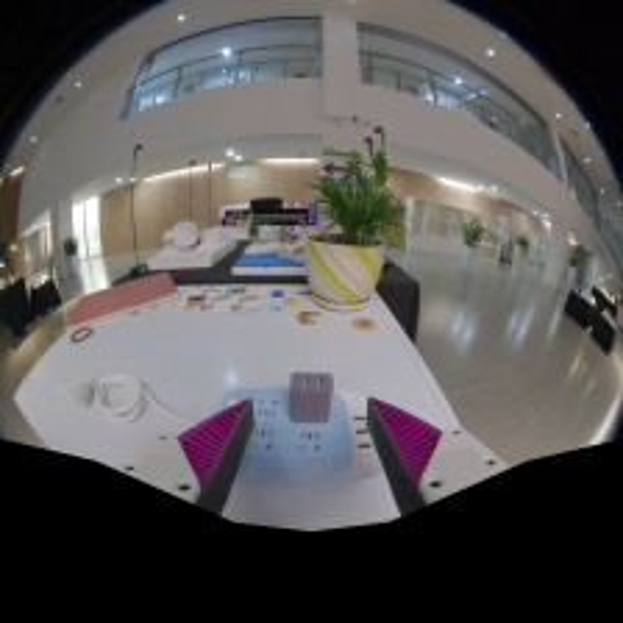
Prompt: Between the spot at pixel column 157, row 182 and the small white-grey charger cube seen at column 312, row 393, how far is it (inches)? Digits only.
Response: 258.5

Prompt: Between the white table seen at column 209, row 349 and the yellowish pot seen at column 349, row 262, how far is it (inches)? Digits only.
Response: 11.9

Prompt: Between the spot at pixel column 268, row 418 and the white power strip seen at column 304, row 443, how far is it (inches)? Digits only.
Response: 1.8

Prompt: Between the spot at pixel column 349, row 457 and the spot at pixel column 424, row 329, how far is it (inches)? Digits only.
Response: 86.8

